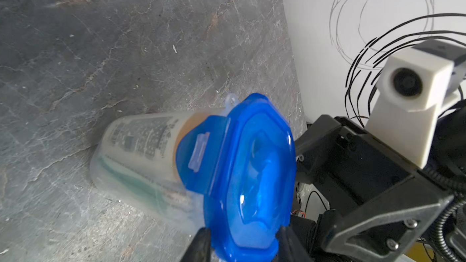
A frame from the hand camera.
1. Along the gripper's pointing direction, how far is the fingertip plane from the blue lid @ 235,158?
0.017 meters
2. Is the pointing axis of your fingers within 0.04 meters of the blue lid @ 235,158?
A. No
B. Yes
B. Yes
